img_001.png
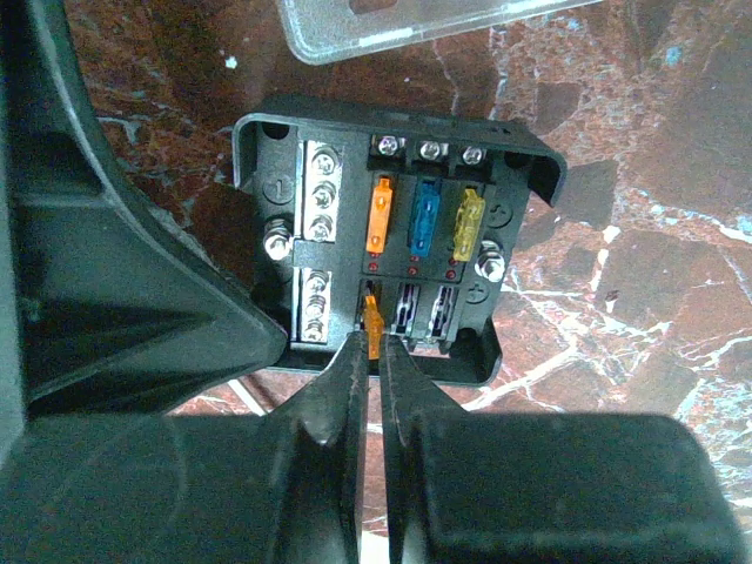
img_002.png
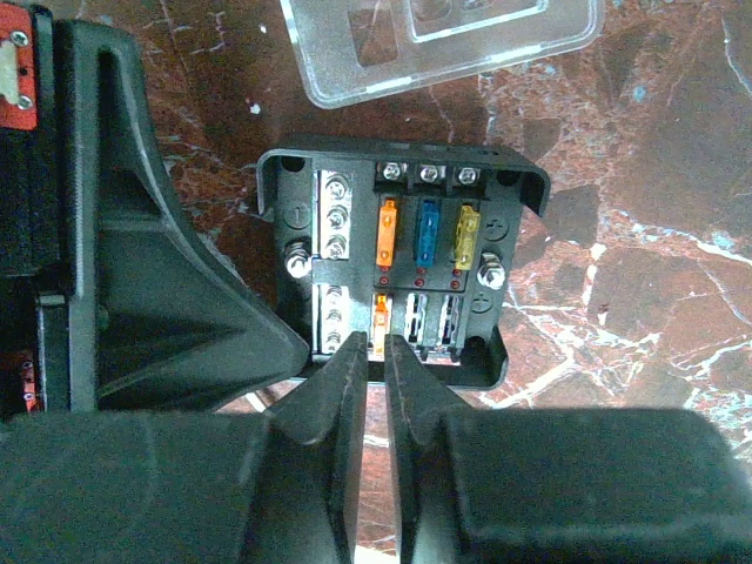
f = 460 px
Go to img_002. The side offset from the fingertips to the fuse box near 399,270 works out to 13 millimetres right.
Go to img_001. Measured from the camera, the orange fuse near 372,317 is 146 millimetres away.
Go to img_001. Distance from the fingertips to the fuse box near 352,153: 59 millimetres.
